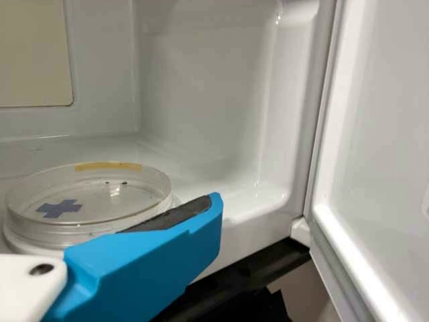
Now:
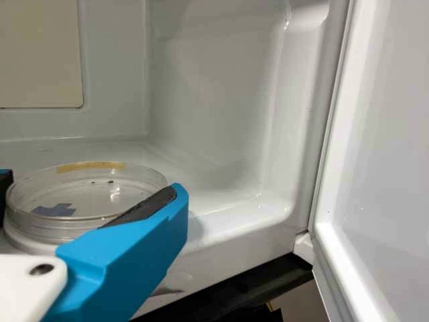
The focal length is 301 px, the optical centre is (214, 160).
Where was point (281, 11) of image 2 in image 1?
[273, 5]
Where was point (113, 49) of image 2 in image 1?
[101, 46]
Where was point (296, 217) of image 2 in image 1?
[293, 203]
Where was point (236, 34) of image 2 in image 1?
[228, 29]
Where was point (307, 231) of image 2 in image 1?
[302, 215]
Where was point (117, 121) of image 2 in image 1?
[108, 117]
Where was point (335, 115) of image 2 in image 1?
[328, 105]
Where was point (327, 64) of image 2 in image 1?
[319, 56]
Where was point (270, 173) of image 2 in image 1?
[266, 163]
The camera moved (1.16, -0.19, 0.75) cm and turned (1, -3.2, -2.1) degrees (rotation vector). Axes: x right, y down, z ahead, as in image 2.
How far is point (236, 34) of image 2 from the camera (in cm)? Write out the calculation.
Match in image 1: (228, 29)
Lens distortion: small
With the camera's turn undone = (228, 29) rotated by (-1, 3.2, 2.1) degrees = (249, 36)
Parallax in x = 249 − 236 = 13 px
Pixels from centre = 249 − 214 = 35 px
Depth = (focal length × move right − pixels from centre × move ahead) / parallax = (301 × 1.16 − 35 × 0.75) / 13 = (349.16 − 26.25) / 13 = 322.91 / 13 = 24.8 cm
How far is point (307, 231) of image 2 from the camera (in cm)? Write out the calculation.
Match in image 1: (302, 215)
Lens distortion: small
With the camera's turn undone = (302, 215) rotated by (-1, 3.2, 2.1) degrees = (319, 225)
Parallax in x = 319 − 307 = 12 px
Pixels from centre = 319 − 214 = 105 px
Depth = (focal length × move right − pixels from centre × move ahead) / parallax = (301 × 1.16 − 105 × 0.75) / 12 = (349.16 − 78.75) / 12 = 270.41 / 12 = 22.5 cm
